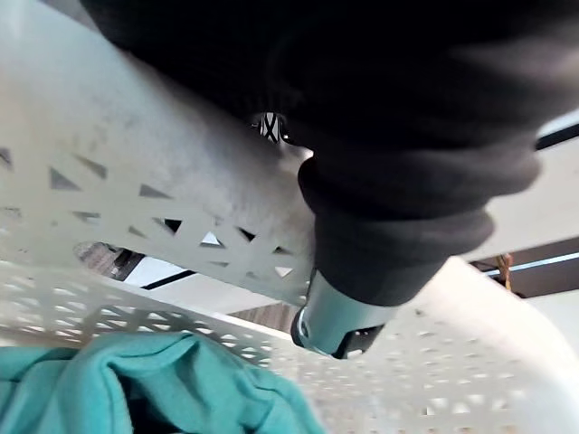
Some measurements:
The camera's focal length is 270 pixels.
Input: Could you estimate how much farther the spot at pixel (118, 331) is from the camera than the spot at pixel (142, 85)?
[A] 137 mm
[B] 85 mm
Output: [B]
Input: is the camera less than 100 mm away from the spot at pixel (291, 212)
[A] No
[B] Yes
Output: [B]
Input: Depth estimate for the spot at pixel (35, 176), please.
[A] 76 mm
[B] 121 mm
[C] 306 mm
[D] 192 mm
Output: [A]
